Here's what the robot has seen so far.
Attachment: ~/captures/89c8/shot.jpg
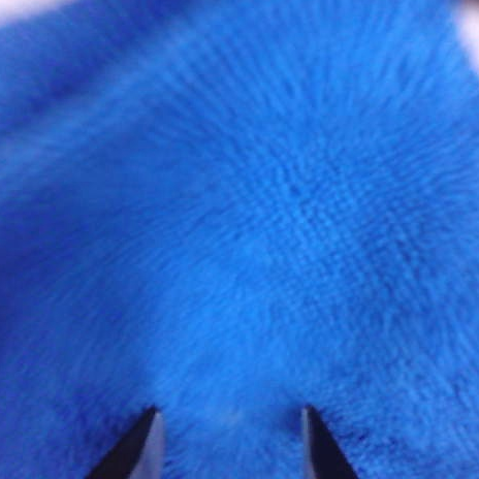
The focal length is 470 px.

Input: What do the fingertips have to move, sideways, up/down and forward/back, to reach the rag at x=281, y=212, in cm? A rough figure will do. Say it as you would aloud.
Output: Right one centimetre, up three centimetres, forward four centimetres.
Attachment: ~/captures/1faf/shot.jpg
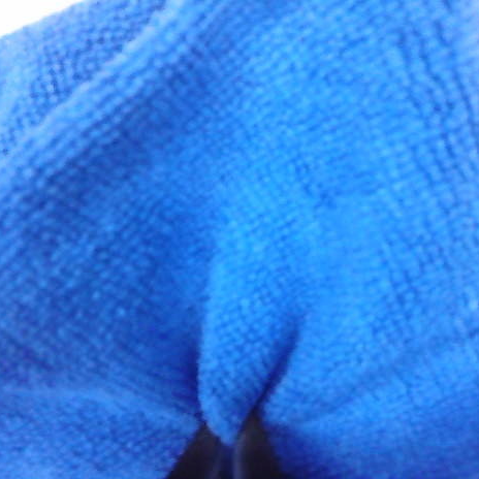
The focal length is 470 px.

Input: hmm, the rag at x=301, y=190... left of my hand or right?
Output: Right.
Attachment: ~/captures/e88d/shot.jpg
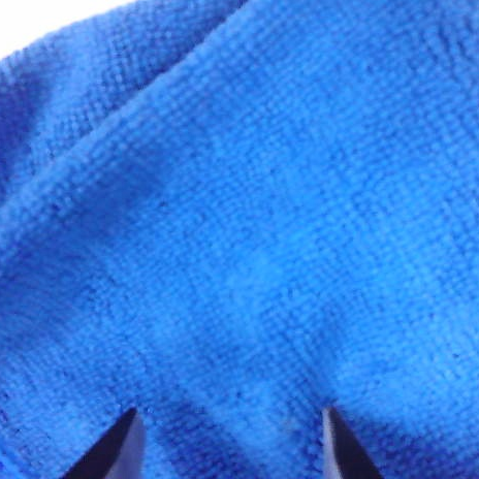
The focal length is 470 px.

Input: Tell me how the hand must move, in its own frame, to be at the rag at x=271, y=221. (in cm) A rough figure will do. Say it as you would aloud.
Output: Right one centimetre, up three centimetres, forward three centimetres.
